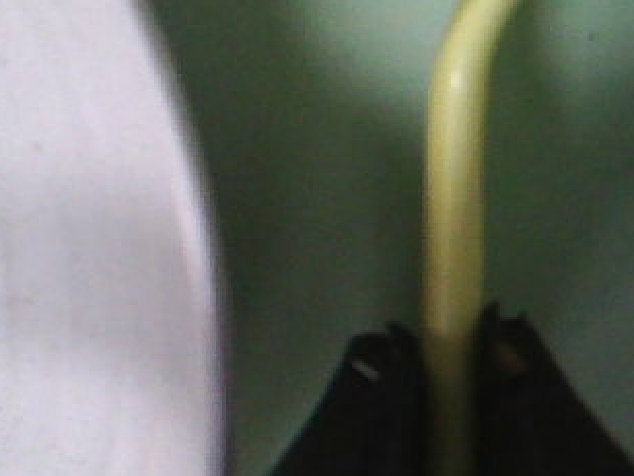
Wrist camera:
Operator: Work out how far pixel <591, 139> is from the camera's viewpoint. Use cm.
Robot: 11.7 centimeters
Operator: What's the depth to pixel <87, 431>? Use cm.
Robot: 13.4 centimeters
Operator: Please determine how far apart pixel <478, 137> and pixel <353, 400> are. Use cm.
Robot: 3.3 centimeters
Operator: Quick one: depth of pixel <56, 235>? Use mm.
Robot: 128 millimeters
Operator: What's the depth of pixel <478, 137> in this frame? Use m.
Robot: 0.111 meters
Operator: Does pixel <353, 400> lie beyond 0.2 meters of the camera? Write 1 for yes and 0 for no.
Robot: 0
